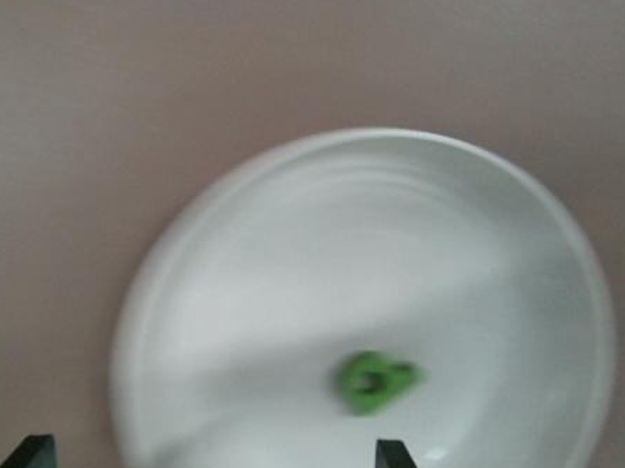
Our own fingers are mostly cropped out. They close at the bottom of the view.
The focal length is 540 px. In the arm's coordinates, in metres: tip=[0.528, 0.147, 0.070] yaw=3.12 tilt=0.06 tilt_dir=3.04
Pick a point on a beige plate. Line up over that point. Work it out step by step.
Beige plate: pixel (252, 338)
Spot straight below the gripper: (219, 379)
Error right in the picture: about 0.015 m
Error up in the picture: about 0.017 m
Picture right, in the arm's axes = (cos(yaw), sin(yaw)) = (cos(3.12), sin(3.12)) = (-1.000, 0.022)
Picture up, in the arm's axes = (-sin(yaw), cos(yaw)) = (-0.022, -1.000)
Move = error right * picture right + error up * picture up = 0.015 * (-1.000, 0.022) + 0.017 * (-0.022, -1.000) = (-0.015, -0.017) m
Target = tip + move = (0.528, 0.147) + (-0.015, -0.017) = (0.513, 0.130) m
Length of the move = sqrt((-0.015)^2 + (-0.017)^2) = 0.023 m
Already lined up (within 0.02 m)? 0.023 >= 0.02, so no
